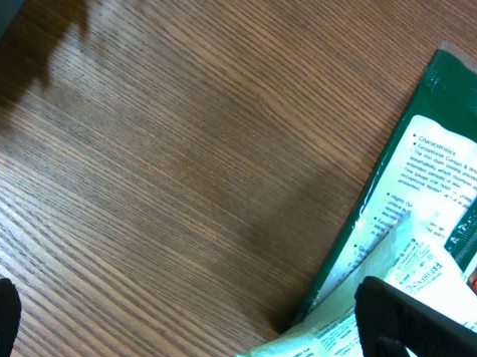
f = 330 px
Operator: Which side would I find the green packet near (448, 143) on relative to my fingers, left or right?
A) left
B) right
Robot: B
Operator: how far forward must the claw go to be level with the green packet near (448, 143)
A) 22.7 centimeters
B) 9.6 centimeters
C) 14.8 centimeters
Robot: B
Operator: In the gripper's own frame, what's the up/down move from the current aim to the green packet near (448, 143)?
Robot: Up: 1.3 centimeters
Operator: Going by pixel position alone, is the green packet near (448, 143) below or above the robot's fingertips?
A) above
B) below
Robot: A
